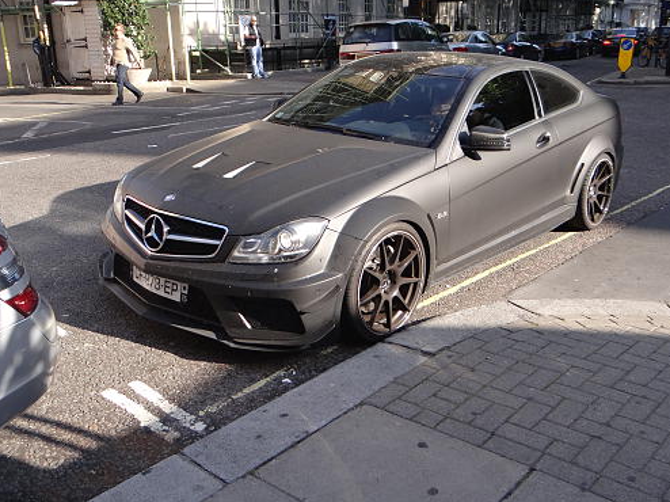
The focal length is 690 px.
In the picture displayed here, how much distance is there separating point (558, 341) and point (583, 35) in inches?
1560

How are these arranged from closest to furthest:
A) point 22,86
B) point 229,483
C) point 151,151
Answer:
point 229,483
point 151,151
point 22,86

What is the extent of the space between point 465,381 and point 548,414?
17.6 inches

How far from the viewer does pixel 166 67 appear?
2307 cm

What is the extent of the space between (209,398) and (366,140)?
1.97 m

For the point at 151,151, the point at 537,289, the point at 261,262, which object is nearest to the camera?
the point at 261,262

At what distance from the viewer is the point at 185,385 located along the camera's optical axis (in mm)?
3634

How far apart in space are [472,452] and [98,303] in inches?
112

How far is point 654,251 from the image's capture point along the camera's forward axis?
5692 mm

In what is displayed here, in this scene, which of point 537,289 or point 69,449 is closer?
point 69,449

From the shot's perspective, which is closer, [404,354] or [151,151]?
[404,354]

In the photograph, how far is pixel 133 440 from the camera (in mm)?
3170

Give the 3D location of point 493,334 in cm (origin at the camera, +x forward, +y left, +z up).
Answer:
(395, -91, -48)

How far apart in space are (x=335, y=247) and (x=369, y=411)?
0.91 meters

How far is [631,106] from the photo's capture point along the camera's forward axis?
51.4ft

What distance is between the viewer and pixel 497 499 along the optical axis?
2.58m

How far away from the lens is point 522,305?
14.4 feet

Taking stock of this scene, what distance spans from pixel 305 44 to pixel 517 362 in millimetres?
25246

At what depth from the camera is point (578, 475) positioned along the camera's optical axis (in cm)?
271

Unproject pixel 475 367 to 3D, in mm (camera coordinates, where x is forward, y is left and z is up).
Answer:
(3574, -727, -600)

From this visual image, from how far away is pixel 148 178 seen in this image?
431cm

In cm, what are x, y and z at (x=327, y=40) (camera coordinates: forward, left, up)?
(2648, 28, 811)
